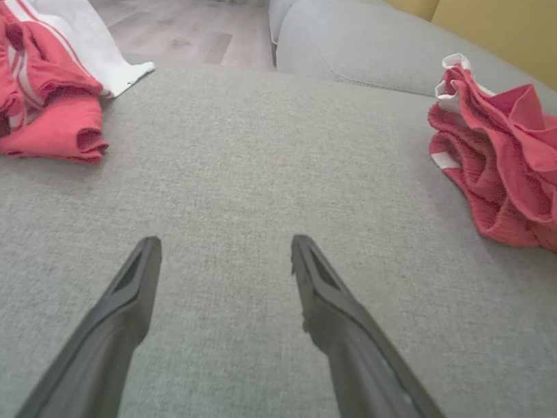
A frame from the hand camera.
[request] In this picture, how far from the camera is the surface at column 162, row 176 in cm?
[reply] About 20.1 cm
[request] In this picture, how far from the camera is the surface at column 422, row 197 in cm?
[reply] About 23.7 cm
[request] Depth-wise, which is further back, the surface at column 441, row 271 or the surface at column 286, row 27?
[reply] The surface at column 286, row 27
[request] Guess how far the surface at column 284, row 399 is from the lens. (in cm)
[reply] About 12.9 cm
[request] Depth reading at the surface at column 252, row 214 in cm?
[reply] About 19.3 cm
[request] Is the surface at column 298, row 110 nearer than 14 cm to the camera or not?
[reply] No
